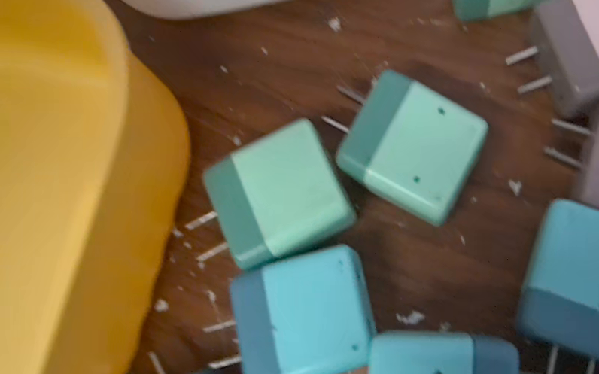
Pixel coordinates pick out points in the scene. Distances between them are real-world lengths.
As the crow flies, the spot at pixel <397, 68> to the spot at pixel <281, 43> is 59 mm.
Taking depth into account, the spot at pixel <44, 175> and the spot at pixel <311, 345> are 156 mm apart.
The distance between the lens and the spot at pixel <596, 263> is 166 mm.
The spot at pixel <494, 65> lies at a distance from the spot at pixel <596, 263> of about 96 mm.
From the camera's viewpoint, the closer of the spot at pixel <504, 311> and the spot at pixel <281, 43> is the spot at pixel <504, 311>.
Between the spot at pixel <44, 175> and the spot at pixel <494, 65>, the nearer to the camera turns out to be the spot at pixel <494, 65>.
